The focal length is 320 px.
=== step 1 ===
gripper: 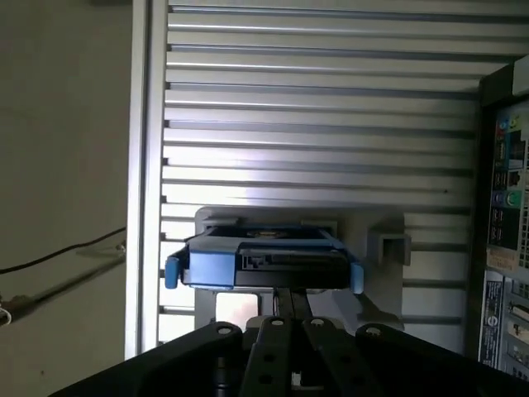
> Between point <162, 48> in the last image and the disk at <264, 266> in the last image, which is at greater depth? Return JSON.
{"value": "point <162, 48> in the last image"}
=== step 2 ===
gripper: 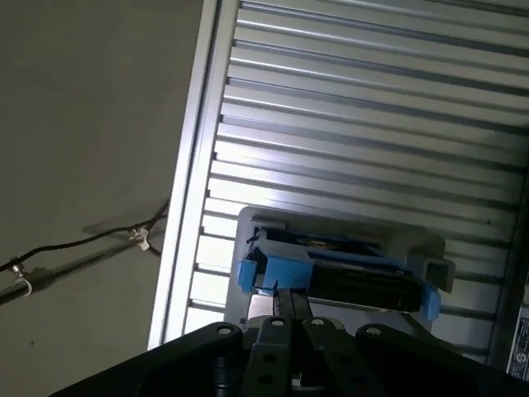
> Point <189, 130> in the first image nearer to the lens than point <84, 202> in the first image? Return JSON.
{"value": true}
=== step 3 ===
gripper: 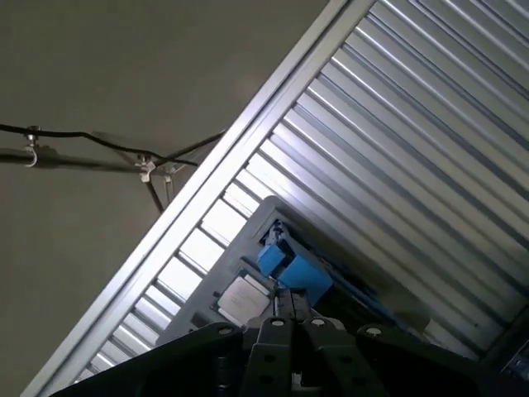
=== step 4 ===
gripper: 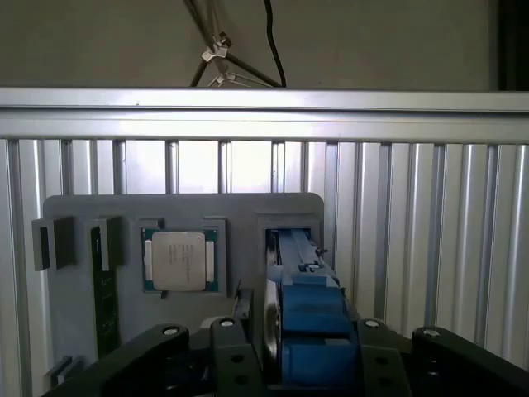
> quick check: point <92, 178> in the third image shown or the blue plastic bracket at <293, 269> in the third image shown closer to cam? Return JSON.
{"value": "blue plastic bracket at <293, 269> in the third image shown"}
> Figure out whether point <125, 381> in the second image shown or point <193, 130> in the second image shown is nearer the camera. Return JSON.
{"value": "point <125, 381> in the second image shown"}
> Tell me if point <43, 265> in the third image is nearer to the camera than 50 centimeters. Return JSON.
{"value": false}
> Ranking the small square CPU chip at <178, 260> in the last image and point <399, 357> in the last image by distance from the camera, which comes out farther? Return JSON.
{"value": "small square CPU chip at <178, 260> in the last image"}
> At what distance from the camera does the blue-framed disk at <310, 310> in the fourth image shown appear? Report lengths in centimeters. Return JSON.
{"value_cm": 10.0}
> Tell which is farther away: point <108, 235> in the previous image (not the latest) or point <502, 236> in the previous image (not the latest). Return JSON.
{"value": "point <108, 235> in the previous image (not the latest)"}
